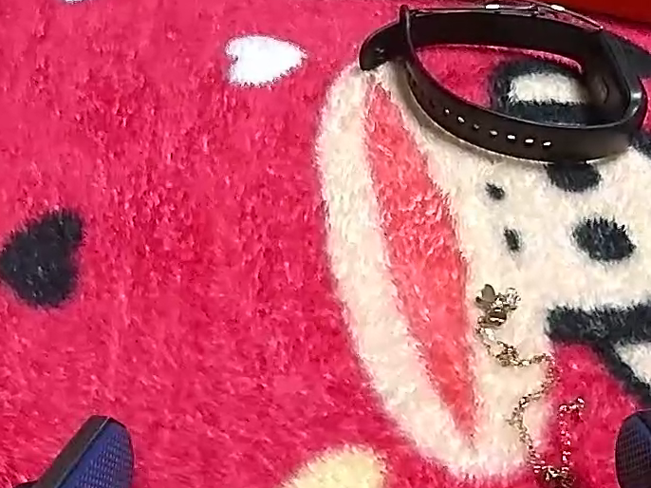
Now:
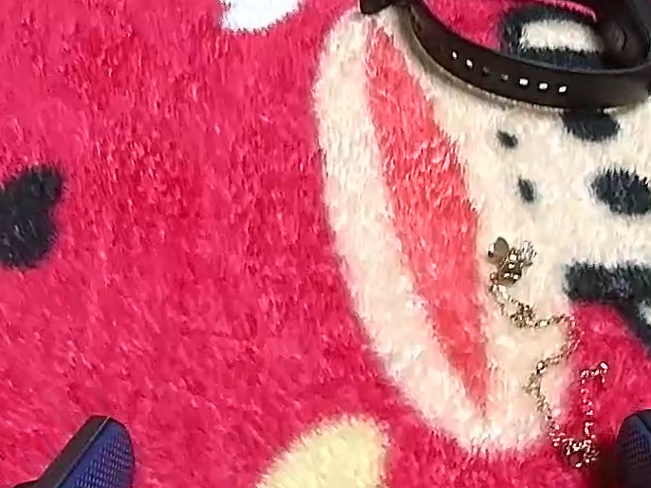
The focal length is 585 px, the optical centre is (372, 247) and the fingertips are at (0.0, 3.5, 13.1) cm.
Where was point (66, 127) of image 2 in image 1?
[84, 174]
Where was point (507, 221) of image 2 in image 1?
[494, 268]
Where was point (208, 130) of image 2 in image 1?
[218, 181]
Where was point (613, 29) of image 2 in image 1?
[597, 83]
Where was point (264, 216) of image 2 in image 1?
[272, 264]
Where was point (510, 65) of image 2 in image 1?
[498, 122]
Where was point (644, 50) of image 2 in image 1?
[625, 105]
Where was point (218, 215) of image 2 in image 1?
[230, 263]
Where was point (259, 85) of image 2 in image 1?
[265, 139]
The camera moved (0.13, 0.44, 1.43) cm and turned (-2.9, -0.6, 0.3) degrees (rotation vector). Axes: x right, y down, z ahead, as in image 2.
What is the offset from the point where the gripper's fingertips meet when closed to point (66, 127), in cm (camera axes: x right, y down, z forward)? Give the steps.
Match in image 1: (84, 174)
Lens distortion: too large to triangulate
Depth by eye ≈ 15.7 cm
Right of the camera ≈ -9.2 cm
Down from the camera ≈ -3.6 cm
Offset = (right, down, depth) - fingertips = (-9.2, -3.6, 15.7) - (0.0, 3.5, 13.1) = (-9.2, -7.1, 2.6) cm
Would the fingertips close on that exact spot? no
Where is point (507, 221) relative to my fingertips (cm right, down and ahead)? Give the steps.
Match in image 1: (494, 268)
Lens distortion: too large to triangulate
Depth by eye ≈ 14.6 cm
Right of the camera = (x - centre x) × depth / focal length = (507 - 372) × 14.6 / 585 = 3.4 cm
Down from the camera = (y - centre y) × depth / focal length = (221 - 247) × 14.6 / 585 = -0.6 cm
Offset = (right, down, depth) - fingertips = (3.4, -0.6, 14.6) - (0.0, 3.5, 13.1) = (3.4, -4.1, 1.5) cm
Would the fingertips close on that exact spot? no
